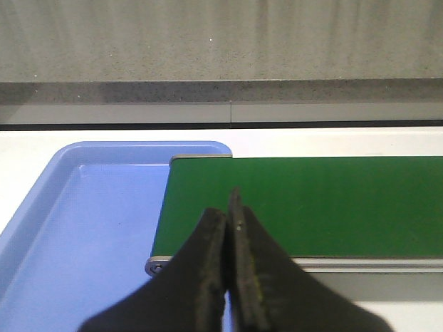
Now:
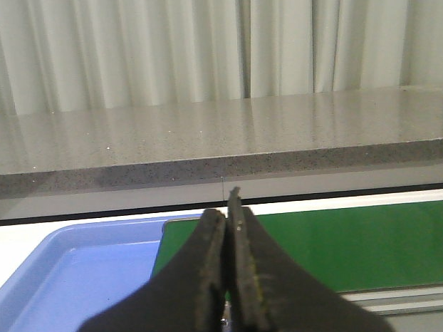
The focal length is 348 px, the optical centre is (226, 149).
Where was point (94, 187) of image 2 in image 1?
[99, 101]
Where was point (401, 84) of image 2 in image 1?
out of view
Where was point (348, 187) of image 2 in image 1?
[359, 118]
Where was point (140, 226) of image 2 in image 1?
[148, 149]
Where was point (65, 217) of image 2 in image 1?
[71, 128]
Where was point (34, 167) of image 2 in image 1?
[35, 76]
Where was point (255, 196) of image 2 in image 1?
[264, 120]
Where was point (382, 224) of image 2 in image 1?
[389, 180]
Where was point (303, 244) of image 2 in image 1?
[308, 196]
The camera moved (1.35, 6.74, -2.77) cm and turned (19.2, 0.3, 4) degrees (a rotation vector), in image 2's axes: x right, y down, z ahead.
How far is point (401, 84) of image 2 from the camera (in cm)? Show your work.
Same point in image 1: out of view, so can't triangulate
Estimated depth ≈ 119.7 cm
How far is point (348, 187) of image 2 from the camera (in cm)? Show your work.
Same point in image 1: (359, 118)
Lens distortion: small
Corrected for the turn = (359, 118) rotated by (-19.2, -0.3, -4) degrees = (361, 227)
Disparity in y = 227 - 187 = 40 px
Pixels from centre = 227 - 149 = 78 px
Depth = (focal length · move down - pixels from centre · move ahead) / disparity = (348 · 6.74 - 78 · (-2.77)) / 40 = (2345.52 - (-216.06)) / 40 = 2561.58 / 40 = 64.0 cm
